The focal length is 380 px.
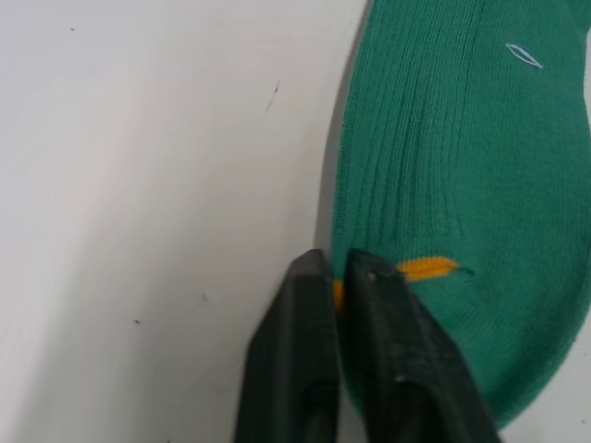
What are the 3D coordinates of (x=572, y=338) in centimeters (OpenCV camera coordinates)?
(7.3, 3.1, 9.5)

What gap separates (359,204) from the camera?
3.88 inches

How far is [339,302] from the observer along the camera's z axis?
0.278 ft

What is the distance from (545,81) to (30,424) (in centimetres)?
18.2

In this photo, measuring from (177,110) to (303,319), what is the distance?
80 millimetres

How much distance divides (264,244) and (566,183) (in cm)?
9.3

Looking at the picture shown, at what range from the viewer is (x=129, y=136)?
0.366 ft

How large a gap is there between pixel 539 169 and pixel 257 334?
0.100m

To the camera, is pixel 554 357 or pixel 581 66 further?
pixel 581 66

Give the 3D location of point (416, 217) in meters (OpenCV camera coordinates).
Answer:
(0.032, -0.001, 0.098)

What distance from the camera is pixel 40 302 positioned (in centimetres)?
9.4

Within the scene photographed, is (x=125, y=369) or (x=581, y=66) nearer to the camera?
(x=125, y=369)

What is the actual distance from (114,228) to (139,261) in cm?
1.2

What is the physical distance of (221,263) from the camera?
101 mm

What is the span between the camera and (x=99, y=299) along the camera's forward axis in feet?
0.314

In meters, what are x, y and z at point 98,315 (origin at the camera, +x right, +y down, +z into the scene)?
(-0.049, 0.024, 0.094)

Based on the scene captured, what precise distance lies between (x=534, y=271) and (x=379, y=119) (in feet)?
0.202

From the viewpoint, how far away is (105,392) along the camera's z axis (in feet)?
0.288

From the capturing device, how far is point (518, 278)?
0.100 metres

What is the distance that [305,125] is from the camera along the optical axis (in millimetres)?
118

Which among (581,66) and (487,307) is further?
(581,66)
